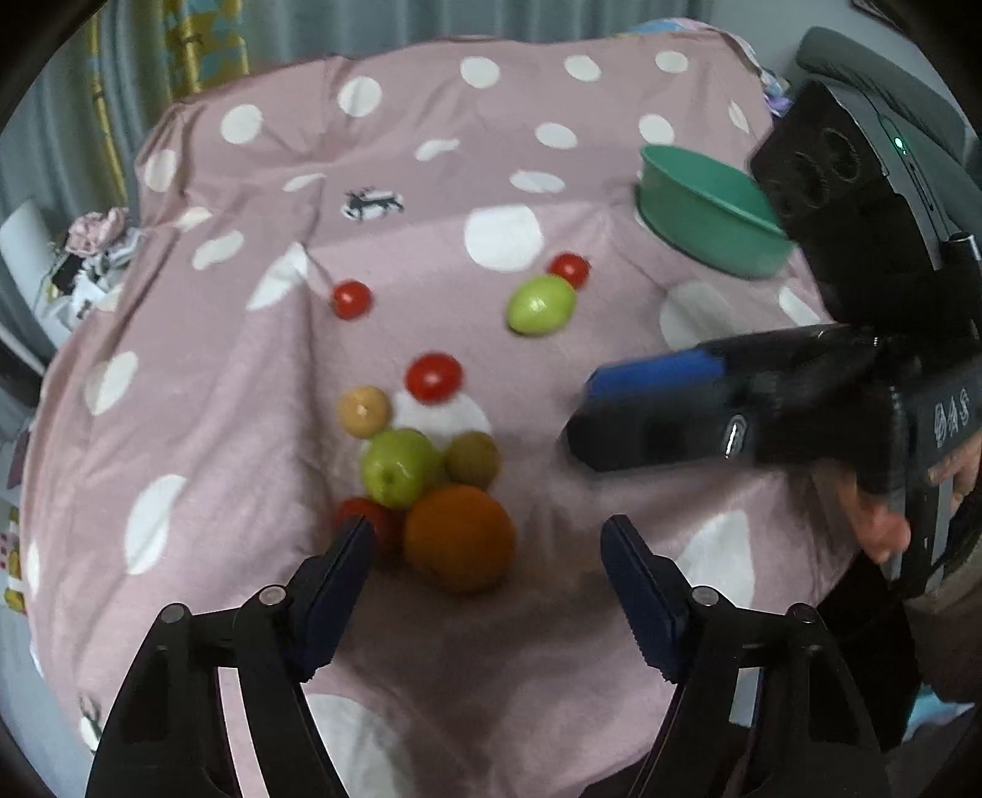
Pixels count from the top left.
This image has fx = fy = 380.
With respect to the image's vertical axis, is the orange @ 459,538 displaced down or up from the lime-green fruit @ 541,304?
down

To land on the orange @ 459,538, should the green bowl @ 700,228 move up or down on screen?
down

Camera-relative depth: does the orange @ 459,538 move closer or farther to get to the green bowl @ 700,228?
farther

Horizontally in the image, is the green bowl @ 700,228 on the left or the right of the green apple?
right

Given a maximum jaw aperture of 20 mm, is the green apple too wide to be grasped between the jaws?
yes

